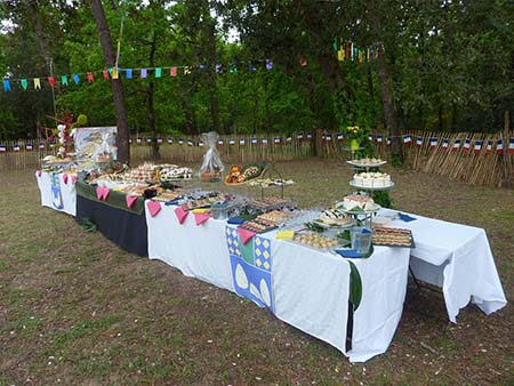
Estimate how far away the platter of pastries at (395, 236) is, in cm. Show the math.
Edges: (372, 235), (413, 239)
True span ≈ 28.4 cm
Span in pixels = sqrt((413 - 372)^2 + (239 - 235)^2) = 41 px
Focal length ≈ 380 px
Depth = focal length * true span / span in pixels = 380 * 28.4 / 41 = 263.2 cm
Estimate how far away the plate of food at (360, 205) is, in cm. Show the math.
Edges: (335, 205), (379, 205)
True span ≈ 32.2 cm
Span in pixels = 379 - 335 = 44 px
Depth = focal length * true span / span in pixels = 380 * 32.2 / 44 = 278.1 cm
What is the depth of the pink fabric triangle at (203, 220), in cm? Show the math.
Edges: (194, 217), (210, 217)
True span ≈ 15.0 cm
Span in pixels = 210 - 194 = 16 px
Depth = focal length * true span / span in pixels = 380 * 15.0 / 16 = 356.2 cm
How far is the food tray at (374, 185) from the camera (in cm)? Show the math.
Edges: (349, 184), (394, 184)
True span ≈ 36.4 cm
Span in pixels = 394 - 349 = 45 px
Depth = focal length * true span / span in pixels = 380 * 36.4 / 45 = 307.4 cm
